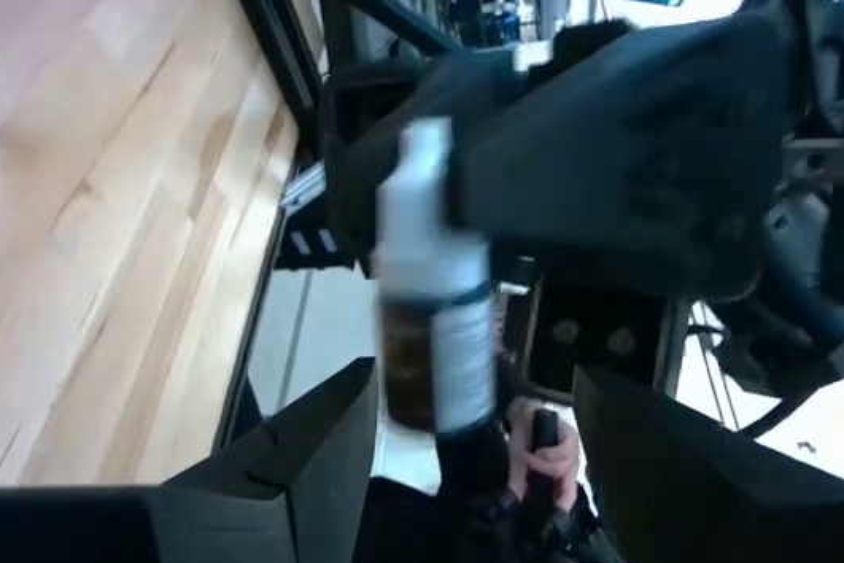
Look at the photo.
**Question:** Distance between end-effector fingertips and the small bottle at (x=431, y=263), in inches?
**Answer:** 1.7in

